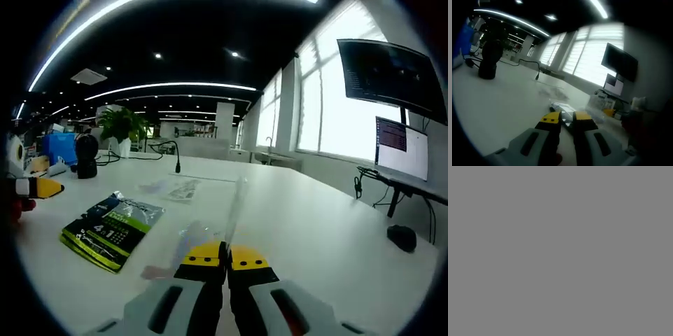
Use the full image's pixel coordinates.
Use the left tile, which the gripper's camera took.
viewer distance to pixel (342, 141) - 1100 mm
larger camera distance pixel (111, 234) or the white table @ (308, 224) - The white table @ (308, 224)
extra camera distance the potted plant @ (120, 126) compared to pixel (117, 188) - 363 mm
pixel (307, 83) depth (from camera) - 1634 mm
